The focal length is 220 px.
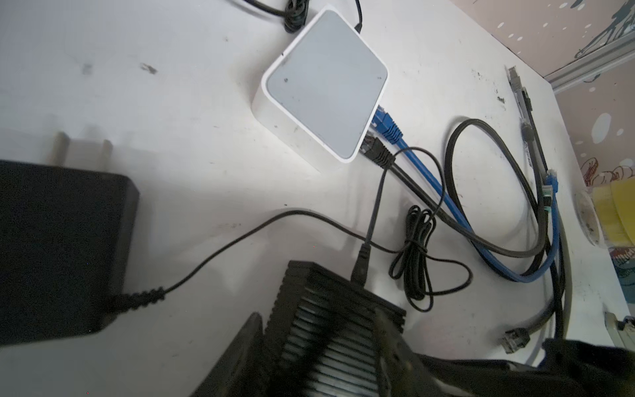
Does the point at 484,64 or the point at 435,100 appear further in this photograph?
the point at 484,64

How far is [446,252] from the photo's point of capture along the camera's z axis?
0.199 meters

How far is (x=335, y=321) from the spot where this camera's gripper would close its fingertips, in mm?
12

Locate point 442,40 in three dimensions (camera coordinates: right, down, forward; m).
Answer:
(0.172, -0.194, 0.302)

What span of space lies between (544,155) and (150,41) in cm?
57.8

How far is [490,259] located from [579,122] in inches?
24.95

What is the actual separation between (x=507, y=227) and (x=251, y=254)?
0.302 metres

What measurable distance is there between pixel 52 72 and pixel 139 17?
0.049 metres

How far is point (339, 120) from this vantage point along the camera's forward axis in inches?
5.63

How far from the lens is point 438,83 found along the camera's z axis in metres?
0.266

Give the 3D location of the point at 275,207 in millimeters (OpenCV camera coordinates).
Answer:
(-23, 8, 131)

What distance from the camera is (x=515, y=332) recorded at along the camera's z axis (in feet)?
0.686

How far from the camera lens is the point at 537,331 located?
9.62 inches

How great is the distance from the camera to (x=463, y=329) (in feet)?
0.611

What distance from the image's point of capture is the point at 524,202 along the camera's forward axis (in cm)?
31.1

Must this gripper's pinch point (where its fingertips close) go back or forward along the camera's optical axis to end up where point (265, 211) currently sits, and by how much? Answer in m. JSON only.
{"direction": "forward", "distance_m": 0.034}

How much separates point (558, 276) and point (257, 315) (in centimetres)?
39.1

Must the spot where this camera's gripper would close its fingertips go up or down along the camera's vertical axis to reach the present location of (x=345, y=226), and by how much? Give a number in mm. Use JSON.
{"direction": "up", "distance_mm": 30}

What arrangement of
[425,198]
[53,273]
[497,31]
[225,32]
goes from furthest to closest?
[497,31]
[425,198]
[225,32]
[53,273]

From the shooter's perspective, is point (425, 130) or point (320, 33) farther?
point (425, 130)

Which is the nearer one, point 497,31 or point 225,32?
point 225,32

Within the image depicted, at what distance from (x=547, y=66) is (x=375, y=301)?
0.790m

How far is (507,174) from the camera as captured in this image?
30.5 centimetres

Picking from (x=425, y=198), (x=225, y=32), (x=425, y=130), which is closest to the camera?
(x=225, y=32)

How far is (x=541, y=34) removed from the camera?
47.6 centimetres

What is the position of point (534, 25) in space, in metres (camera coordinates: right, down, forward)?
(0.450, -0.322, 0.458)

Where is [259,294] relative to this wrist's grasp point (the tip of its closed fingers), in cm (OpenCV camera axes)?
(-2.8, -0.2, 2.1)
